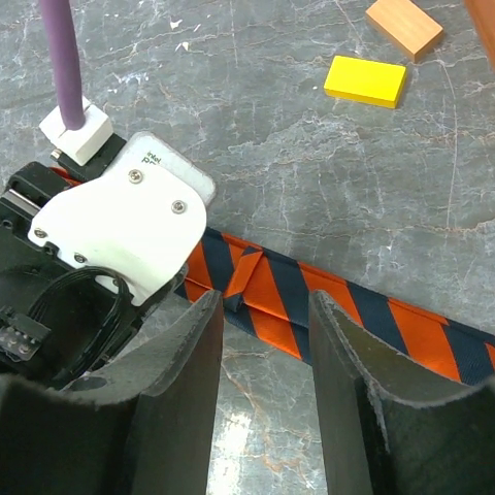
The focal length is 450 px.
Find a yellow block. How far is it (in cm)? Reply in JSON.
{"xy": [367, 81], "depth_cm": 29.6}
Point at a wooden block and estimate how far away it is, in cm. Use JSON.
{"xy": [413, 31], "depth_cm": 29.2}
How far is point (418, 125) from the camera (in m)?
0.293
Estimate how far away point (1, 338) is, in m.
0.173
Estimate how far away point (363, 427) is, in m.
0.064
